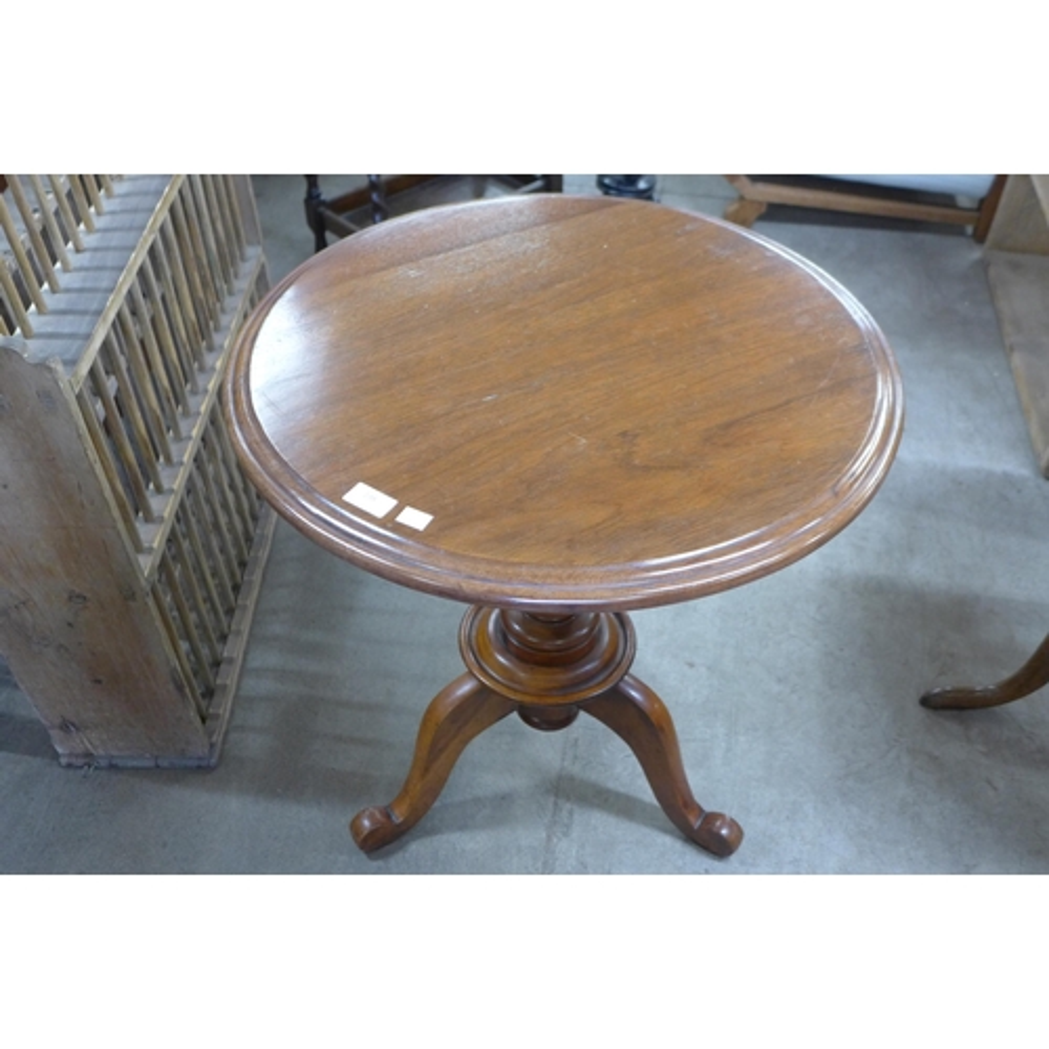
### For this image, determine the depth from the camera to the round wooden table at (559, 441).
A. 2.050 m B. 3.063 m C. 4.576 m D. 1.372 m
D

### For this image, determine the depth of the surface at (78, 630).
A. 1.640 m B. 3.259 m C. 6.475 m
A

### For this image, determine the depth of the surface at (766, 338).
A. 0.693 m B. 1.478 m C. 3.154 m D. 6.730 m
B

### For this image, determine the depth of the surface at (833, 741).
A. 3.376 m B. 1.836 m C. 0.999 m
B

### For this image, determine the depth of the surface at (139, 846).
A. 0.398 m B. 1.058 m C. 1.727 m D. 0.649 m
C

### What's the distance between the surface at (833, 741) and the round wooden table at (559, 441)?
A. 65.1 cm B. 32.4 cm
A

